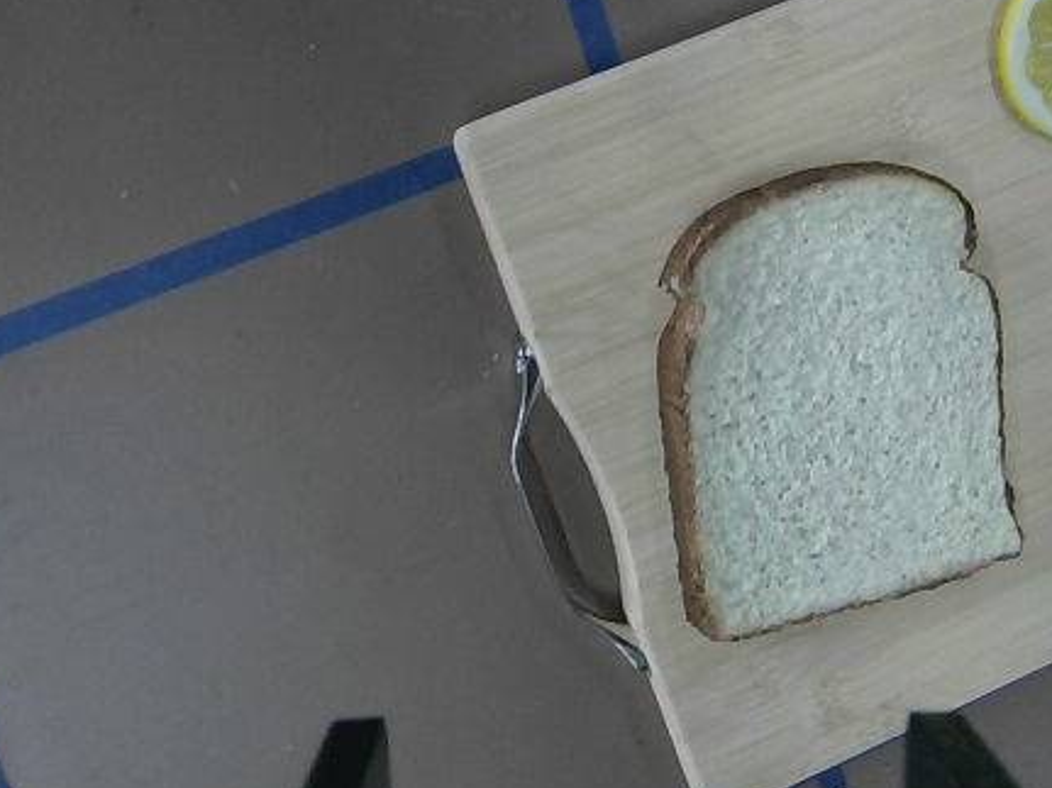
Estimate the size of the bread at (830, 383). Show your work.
Actual span ≈ 13.4 cm
Opposite edges: (802, 173), (860, 603)
Apparent span = √((860 - 802)² + (603 - 173)²) = 434 px
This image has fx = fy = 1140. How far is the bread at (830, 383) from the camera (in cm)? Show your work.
Depth = focal length × actual span / apparent span = 1140 × 13.4 / 434 = 35.2 cm
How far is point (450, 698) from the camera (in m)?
0.358
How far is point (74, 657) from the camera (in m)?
0.330
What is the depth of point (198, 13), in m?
0.299
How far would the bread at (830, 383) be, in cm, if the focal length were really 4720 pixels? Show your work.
Depth = focal length × actual span / apparent span = 4720 × 13.4 / 434 = 145.7 cm
